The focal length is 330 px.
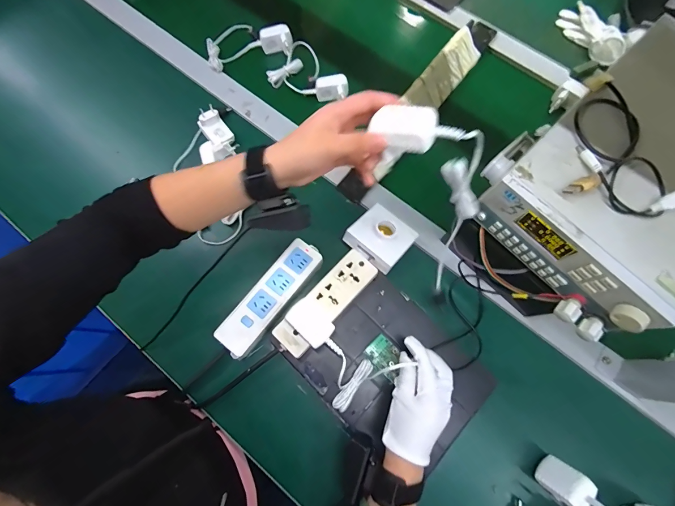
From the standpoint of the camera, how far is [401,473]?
0.371 metres

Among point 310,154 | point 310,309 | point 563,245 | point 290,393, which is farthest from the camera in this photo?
point 290,393

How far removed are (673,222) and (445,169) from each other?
24.3cm

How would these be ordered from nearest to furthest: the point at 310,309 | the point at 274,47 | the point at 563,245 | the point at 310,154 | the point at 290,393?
the point at 310,154, the point at 563,245, the point at 310,309, the point at 290,393, the point at 274,47

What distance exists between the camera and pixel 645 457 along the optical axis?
0.452 metres

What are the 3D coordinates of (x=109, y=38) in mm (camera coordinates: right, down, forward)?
(-503, -472, 717)

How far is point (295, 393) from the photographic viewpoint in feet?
1.559

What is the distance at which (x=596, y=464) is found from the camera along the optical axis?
1.586 ft

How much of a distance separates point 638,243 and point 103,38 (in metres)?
1.015

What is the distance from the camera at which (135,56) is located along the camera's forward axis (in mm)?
761

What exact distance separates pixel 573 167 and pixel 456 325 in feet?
0.832

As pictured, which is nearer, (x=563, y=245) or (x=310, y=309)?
(x=563, y=245)

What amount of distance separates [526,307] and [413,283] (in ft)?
0.593

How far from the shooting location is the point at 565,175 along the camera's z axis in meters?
0.350

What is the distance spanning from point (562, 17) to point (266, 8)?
0.689 m

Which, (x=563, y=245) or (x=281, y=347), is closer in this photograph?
(x=563, y=245)

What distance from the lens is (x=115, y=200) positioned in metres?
0.355

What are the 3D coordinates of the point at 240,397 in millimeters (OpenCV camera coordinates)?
(-139, 207, 468)

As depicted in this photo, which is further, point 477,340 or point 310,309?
point 477,340

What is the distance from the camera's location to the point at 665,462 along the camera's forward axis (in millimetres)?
438

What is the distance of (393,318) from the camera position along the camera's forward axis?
1.592 feet

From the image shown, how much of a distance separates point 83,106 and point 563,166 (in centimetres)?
99.5

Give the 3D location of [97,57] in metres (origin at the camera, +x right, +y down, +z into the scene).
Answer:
(-0.541, -0.440, 0.733)
